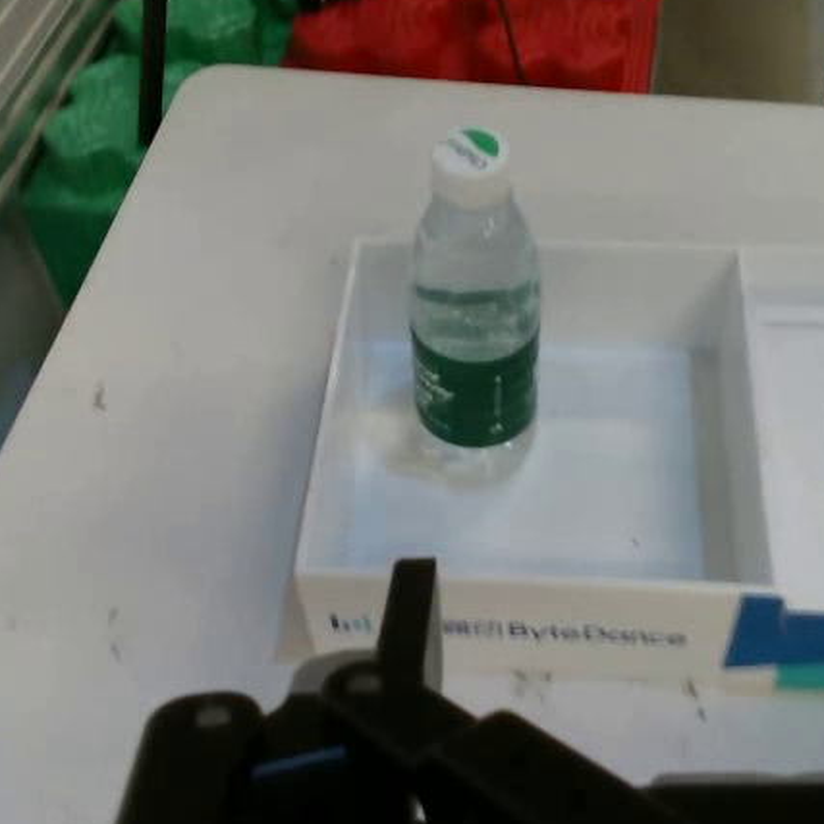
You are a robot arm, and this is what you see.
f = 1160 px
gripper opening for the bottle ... 5.7cm
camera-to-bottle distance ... 48.1cm
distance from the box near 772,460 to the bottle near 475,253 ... 15.6cm
